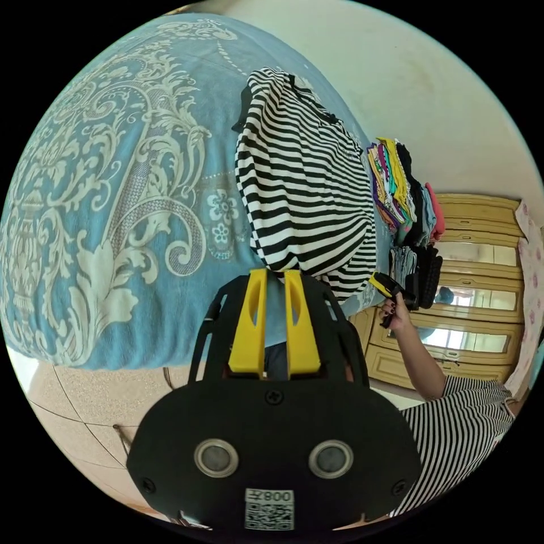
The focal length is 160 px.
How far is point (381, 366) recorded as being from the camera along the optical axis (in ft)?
4.385

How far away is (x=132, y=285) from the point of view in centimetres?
11.1

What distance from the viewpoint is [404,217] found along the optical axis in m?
0.741

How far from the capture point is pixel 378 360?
1.380 meters

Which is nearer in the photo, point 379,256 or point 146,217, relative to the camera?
point 146,217

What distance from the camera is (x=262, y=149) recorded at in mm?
198

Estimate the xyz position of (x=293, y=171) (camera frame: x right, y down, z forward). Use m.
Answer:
(0.033, -0.180, 0.238)

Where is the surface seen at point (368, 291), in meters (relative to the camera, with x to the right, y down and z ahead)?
(0.381, 0.060, 0.575)

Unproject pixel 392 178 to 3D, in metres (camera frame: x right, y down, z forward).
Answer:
(0.581, -0.482, 0.562)

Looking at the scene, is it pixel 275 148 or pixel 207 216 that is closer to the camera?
pixel 207 216

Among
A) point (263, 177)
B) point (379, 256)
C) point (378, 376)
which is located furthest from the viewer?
point (378, 376)

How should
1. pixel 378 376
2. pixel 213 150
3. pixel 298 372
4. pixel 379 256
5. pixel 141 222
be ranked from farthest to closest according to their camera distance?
pixel 378 376, pixel 379 256, pixel 213 150, pixel 141 222, pixel 298 372

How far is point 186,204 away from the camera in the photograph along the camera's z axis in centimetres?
14.4

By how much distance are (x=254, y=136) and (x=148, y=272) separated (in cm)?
22.9

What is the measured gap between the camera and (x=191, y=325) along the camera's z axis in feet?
0.487

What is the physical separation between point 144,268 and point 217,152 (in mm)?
161

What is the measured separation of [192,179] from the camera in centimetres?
14.4

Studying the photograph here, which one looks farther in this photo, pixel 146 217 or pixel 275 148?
pixel 275 148

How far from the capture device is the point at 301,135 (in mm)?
256

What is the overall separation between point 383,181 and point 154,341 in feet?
3.286

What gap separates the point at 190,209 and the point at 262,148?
15.3 centimetres

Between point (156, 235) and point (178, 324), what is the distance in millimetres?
90
